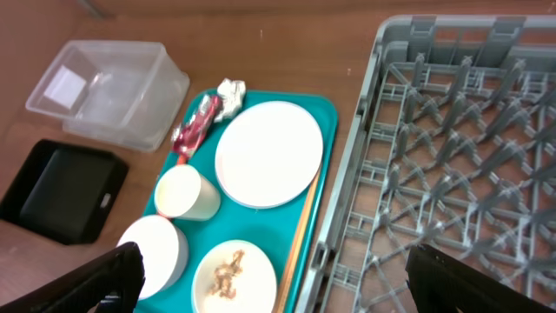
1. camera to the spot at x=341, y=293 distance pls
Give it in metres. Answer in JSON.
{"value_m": 0.365}
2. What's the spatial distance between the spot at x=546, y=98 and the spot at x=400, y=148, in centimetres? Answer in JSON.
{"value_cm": 18.8}
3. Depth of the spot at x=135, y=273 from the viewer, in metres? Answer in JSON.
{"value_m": 0.091}
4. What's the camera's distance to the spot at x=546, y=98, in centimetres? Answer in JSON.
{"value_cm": 36.1}
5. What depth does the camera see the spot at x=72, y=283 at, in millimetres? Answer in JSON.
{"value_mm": 64}
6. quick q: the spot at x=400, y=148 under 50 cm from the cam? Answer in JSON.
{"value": true}
